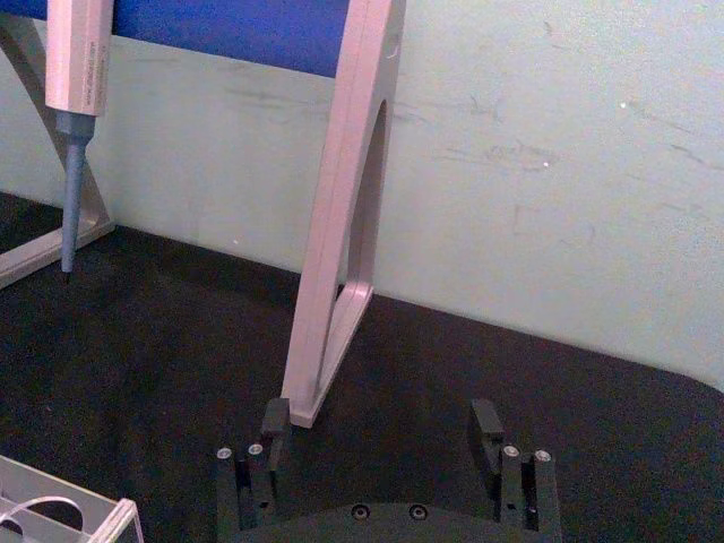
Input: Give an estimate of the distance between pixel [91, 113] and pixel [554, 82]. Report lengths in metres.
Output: 0.305 m
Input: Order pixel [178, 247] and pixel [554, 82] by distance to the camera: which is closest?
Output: pixel [554, 82]
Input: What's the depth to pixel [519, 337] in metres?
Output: 0.405 m
